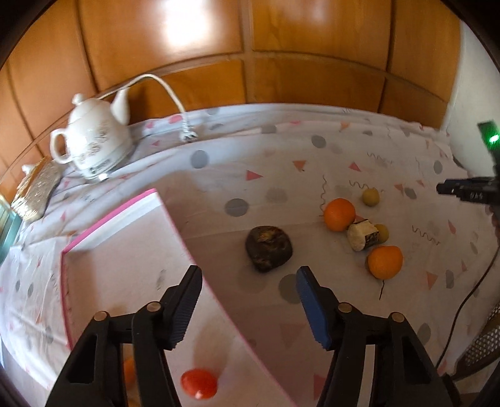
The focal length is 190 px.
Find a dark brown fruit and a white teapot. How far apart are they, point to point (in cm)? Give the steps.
Dark brown fruit: pixel (268, 247), depth: about 17.7 cm
White teapot: pixel (93, 144), depth: about 25.8 cm
Difference across the image: about 35.7 cm
Depth difference = 25.8 - 17.7 = 8.1 cm
Straight-line distance = sqrt(difference across the image^2 + depth difference^2) = sqrt(35.7^2 + 8.1^2) = 36.6 cm
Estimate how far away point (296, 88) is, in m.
0.372
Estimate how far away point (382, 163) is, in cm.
30.0
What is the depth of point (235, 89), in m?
0.369
